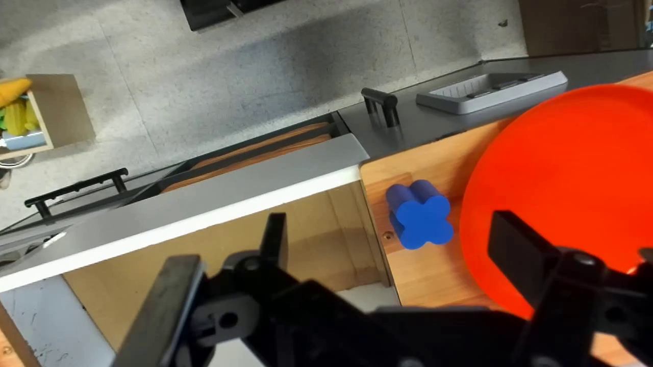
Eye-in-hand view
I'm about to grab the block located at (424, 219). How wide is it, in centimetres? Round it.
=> 5 centimetres
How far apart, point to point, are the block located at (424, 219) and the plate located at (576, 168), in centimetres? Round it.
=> 14 centimetres
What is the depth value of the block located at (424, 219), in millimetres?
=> 262 millimetres
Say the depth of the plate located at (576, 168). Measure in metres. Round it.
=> 0.30 metres
